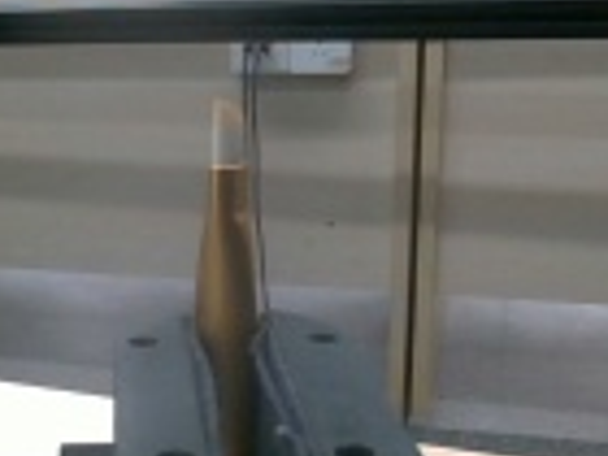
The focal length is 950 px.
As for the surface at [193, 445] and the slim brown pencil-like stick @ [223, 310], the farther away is the slim brown pencil-like stick @ [223, 310].
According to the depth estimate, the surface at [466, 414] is 165.7 centimetres from the camera.
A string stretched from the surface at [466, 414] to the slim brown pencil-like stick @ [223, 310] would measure 160.9 centimetres.
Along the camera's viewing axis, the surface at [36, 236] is 165.4 centimetres out.
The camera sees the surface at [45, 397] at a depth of 45.8 centimetres.
